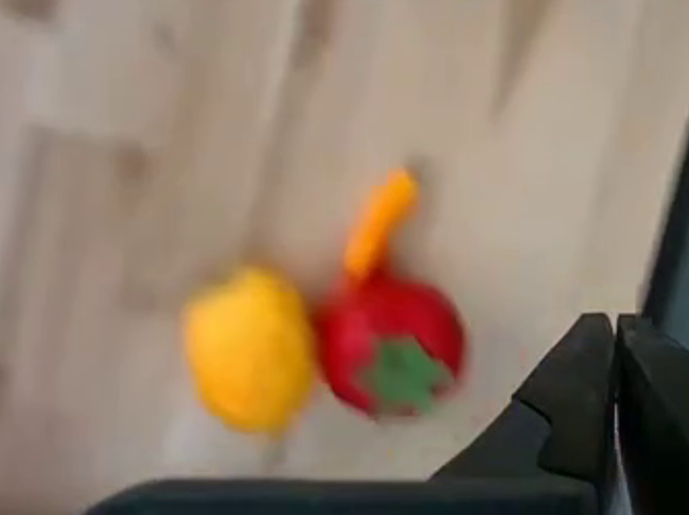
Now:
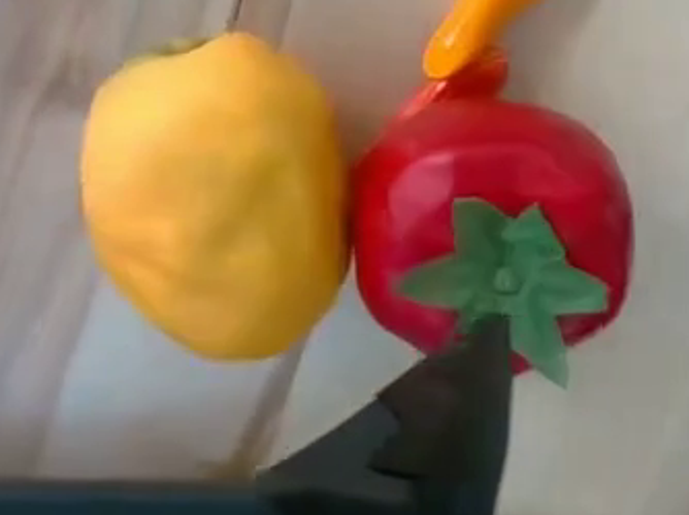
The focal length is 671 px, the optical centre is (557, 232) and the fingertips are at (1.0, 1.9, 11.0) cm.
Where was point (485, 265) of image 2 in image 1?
[389, 368]
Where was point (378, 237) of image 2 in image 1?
[336, 359]
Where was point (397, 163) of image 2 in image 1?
[342, 325]
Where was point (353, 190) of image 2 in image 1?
[320, 334]
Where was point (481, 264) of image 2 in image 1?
[387, 367]
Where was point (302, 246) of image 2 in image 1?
[299, 368]
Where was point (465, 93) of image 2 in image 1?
[372, 282]
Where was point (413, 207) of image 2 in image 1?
[352, 344]
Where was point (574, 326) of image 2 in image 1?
[439, 386]
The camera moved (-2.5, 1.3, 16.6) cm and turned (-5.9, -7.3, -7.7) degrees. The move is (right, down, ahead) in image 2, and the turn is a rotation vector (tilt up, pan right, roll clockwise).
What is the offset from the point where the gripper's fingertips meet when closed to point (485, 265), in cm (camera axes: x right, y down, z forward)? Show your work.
Same point in image 1: (389, 368)
Lens distortion: small, but there's too little parallax to triangulate reliably
Depth ≈ 13.8 cm
Right of the camera = (x − centre x) × depth / focal length = (485 − 557) × 13.8 / 671 = -1.5 cm
Down from the camera = (y − centre y) × depth / focal length = (265 − 232) × 13.8 / 671 = 0.7 cm
Offset = (right, down, depth) − fingertips = (-1.5, 0.7, 13.8) − (1.0, 1.9, 11.0) = (-2.5, -1.2, 2.8) cm
Between the fingers? no
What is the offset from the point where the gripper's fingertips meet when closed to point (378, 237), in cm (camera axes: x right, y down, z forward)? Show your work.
Same point in image 1: (336, 359)
Lens distortion: small
Without the rotation = (336, 359) rotated by (5.9, 7.3, 7.7) degrees = (420, 262)
Shift in x = 420 − 378 = 42 px
Pixels from centre = 420 − 557 = -137 px
Depth = (focal length × move right − pixels from centre × move ahead) / shift = (671 × (-2.5) − (-137) × 16.6) / 42 = (-1677.5 − (-2274.2)) / 42 = 596.7 / 42 = 14.2 cm
Right of the camera = (x − centre x) × depth / focal length = (378 − 557) × 14.2 / 671 = -3.8 cm
Down from the camera = (y − centre y) × depth / focal length = (237 − 232) × 14.2 / 671 = 0.1 cm
Offset = (right, down, depth) − fingertips = (-3.8, 0.1, 14.2) − (1.0, 1.9, 11.0) = (-4.8, -1.8, 3.2) cm
Between the fingers? no
